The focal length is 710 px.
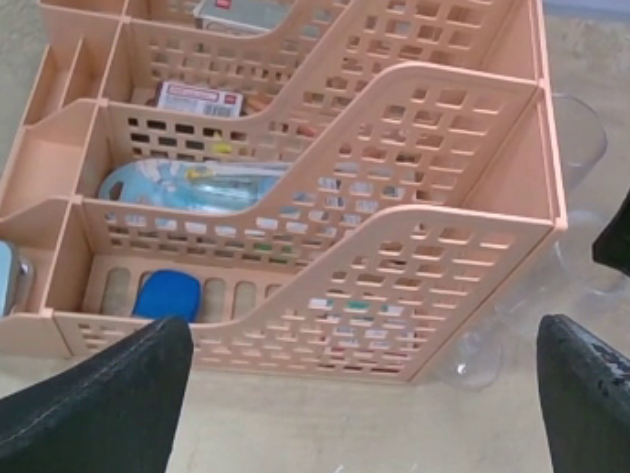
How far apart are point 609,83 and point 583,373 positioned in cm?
69.9

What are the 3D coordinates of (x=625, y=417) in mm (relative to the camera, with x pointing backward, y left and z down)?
(-89, -41, 24)

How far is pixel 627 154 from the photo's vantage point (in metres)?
0.687

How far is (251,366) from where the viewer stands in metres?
0.528

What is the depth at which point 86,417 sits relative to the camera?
10.3 centimetres

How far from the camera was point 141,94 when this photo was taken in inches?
24.60

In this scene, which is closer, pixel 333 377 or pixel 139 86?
pixel 333 377

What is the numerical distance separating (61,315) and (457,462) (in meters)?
0.299

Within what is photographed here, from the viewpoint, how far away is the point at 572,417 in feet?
0.380

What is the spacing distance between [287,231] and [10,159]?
0.700 feet

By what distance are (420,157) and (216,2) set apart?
0.983ft

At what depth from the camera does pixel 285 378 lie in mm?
544

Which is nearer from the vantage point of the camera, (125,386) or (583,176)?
(125,386)

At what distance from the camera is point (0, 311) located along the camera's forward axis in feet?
1.634

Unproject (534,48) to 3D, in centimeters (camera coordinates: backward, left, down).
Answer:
(-36.5, -11.7, -10.0)

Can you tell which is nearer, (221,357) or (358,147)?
(358,147)

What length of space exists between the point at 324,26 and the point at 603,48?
0.374 m

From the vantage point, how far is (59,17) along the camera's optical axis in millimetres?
566

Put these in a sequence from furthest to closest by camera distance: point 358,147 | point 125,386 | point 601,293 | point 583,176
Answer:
1. point 583,176
2. point 601,293
3. point 358,147
4. point 125,386

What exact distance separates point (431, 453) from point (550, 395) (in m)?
0.425

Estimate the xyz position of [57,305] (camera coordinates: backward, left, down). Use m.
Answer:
(-0.483, 0.165, 0.044)

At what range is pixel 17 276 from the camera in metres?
0.520

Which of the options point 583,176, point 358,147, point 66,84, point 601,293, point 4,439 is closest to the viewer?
point 4,439
